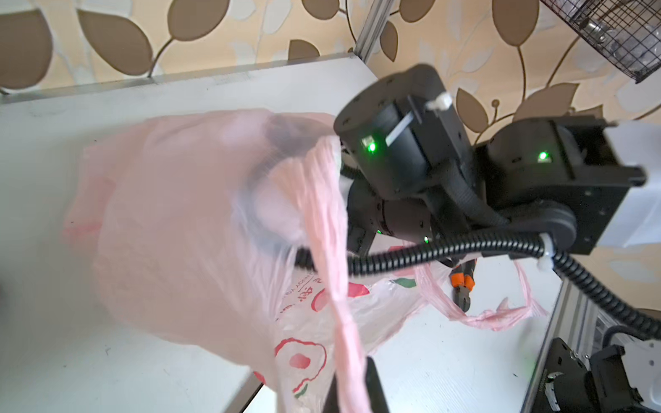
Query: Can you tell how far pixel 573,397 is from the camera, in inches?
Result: about 14.0 inches
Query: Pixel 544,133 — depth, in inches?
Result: about 6.4 inches
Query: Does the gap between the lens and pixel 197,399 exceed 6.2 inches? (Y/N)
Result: Y
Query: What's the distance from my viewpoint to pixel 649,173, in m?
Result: about 0.130 metres
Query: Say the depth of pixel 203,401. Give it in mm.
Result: about 281 millimetres
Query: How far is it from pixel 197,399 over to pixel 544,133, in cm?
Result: about 35.9 centimetres
